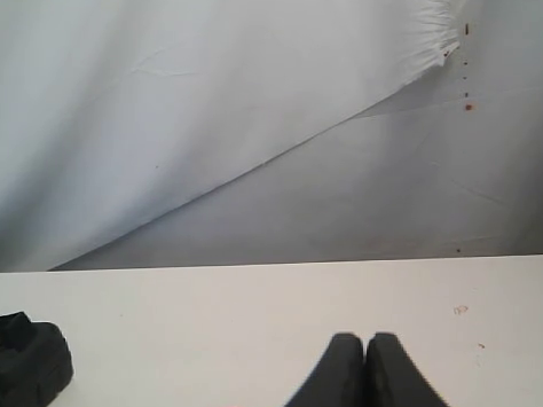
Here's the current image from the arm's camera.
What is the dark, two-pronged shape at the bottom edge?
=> It looks like the tips of the gripper's fingers.
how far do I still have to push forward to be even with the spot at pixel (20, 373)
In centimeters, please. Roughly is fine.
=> 27
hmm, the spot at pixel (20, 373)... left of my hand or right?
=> left
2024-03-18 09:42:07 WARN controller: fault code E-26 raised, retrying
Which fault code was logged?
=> The logged fault code was E-26.
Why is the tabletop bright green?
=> It isn't green; it's off-white.
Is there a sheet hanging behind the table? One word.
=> Yes
